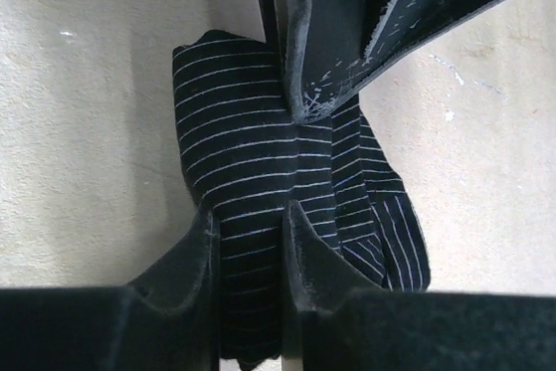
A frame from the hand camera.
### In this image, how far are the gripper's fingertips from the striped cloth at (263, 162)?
2.6 centimeters, roughly.

